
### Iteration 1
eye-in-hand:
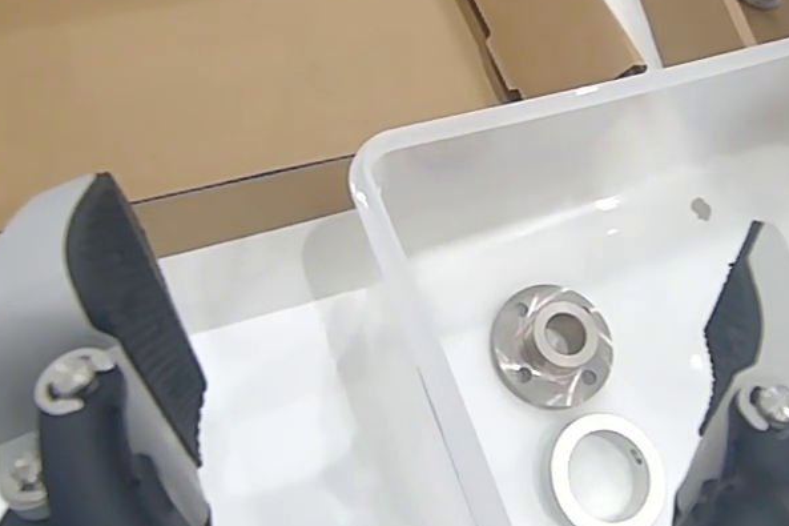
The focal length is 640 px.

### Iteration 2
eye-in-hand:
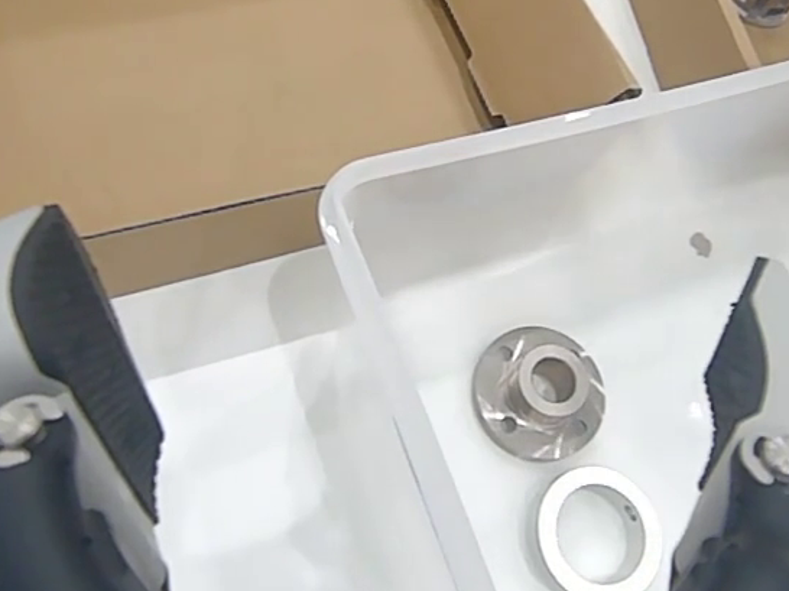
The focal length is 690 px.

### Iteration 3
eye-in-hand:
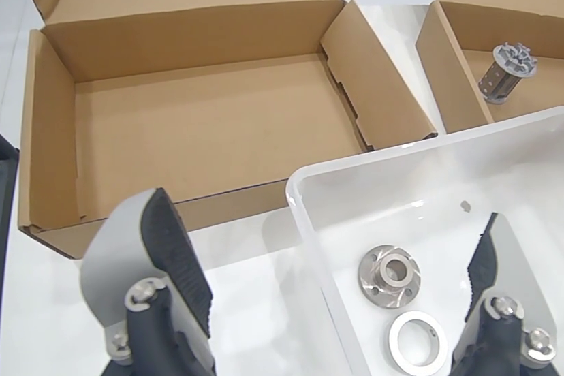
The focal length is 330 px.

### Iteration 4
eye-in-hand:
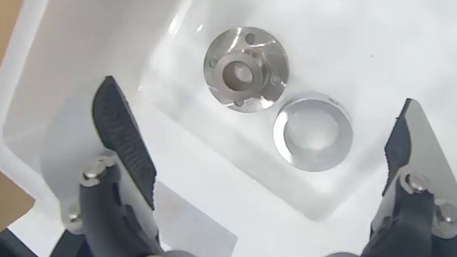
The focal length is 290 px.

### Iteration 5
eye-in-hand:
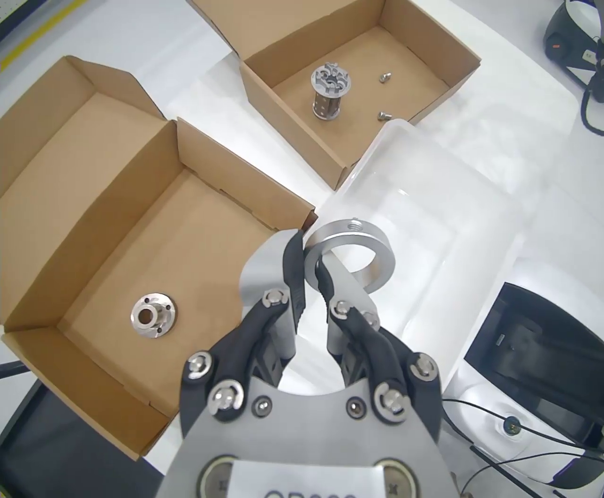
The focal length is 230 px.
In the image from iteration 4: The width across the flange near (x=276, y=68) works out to 5.4 cm.
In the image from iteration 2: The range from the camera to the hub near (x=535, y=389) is 29.3 cm.
